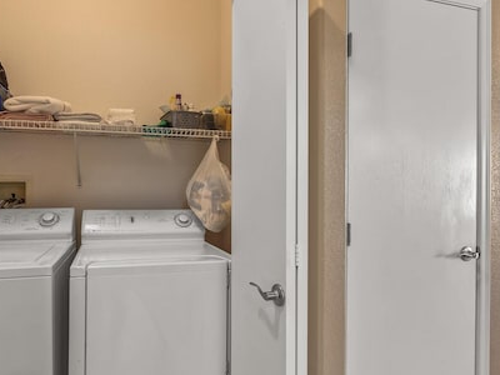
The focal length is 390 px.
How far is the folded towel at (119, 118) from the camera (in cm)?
220.5
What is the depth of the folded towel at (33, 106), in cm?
200.8
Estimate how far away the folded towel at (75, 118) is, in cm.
212.5
